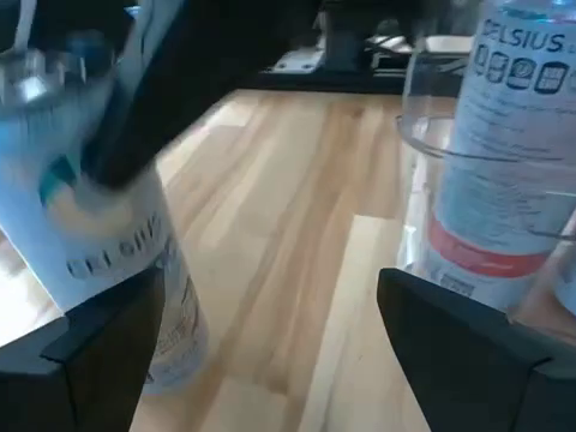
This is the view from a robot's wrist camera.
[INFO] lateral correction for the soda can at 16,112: Left
